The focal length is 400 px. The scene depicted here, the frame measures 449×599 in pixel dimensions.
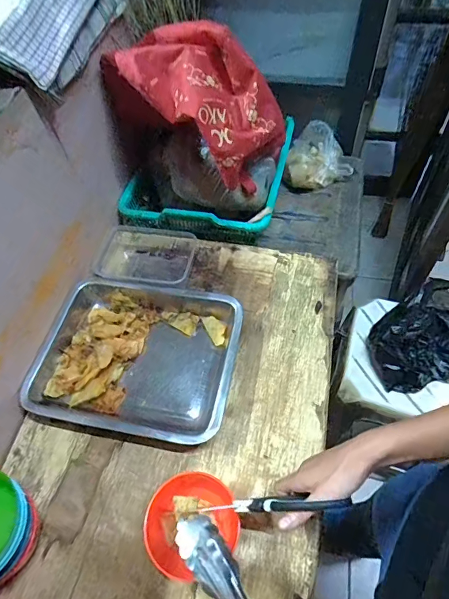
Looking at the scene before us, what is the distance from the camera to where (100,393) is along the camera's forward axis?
1.973ft

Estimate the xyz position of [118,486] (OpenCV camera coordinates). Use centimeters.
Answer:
(-14.5, 25.5, 54.6)

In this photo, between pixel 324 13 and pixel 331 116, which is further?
pixel 331 116

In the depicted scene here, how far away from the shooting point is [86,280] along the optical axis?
67.8 cm

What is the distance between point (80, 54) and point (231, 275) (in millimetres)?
416

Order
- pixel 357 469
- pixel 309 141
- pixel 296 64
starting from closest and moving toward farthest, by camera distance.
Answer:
pixel 357 469, pixel 296 64, pixel 309 141

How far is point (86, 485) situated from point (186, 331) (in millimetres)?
265

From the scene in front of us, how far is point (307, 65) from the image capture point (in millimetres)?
866

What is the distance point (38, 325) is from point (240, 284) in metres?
0.34

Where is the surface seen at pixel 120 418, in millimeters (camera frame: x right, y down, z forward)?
(-154, 175, 590)

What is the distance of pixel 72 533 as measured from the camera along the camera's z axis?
0.52m

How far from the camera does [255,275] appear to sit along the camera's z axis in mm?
730

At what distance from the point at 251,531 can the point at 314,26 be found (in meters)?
0.89

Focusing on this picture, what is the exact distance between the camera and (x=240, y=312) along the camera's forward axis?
0.63m

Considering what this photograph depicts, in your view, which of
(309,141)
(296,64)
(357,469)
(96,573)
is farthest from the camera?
(309,141)

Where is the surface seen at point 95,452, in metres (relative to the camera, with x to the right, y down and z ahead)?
(-0.184, 0.219, 0.572)

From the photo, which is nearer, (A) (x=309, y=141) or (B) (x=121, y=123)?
(B) (x=121, y=123)

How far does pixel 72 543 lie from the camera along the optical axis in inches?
20.11

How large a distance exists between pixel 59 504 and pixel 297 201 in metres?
0.75

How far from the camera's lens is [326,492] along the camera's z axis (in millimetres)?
400

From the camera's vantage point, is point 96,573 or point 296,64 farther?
point 296,64

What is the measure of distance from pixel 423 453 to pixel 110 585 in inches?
15.58

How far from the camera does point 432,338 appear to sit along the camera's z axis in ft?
2.87
